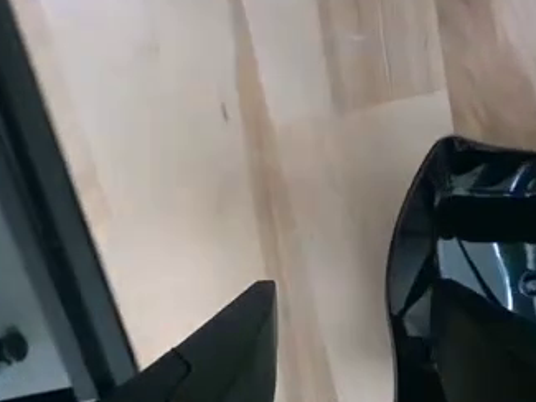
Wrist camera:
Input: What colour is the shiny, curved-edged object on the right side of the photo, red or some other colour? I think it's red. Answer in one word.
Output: Black
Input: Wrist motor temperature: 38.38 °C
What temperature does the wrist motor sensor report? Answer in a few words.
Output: 38.38 °C
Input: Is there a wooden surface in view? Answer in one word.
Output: Yes
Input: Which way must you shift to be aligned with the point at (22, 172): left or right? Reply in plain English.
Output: From the hand's current position, the point at (22, 172) is to the left.
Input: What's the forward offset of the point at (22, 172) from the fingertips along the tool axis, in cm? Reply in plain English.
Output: The forward offset of the point at (22, 172) from the gripper's fingertips along the approach axis is 3.1 cm.
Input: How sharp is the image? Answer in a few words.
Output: Somewhat blurry
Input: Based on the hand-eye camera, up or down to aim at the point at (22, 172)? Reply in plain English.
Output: To face the point at (22, 172) head-on, the arm should shift in its camera frame up.
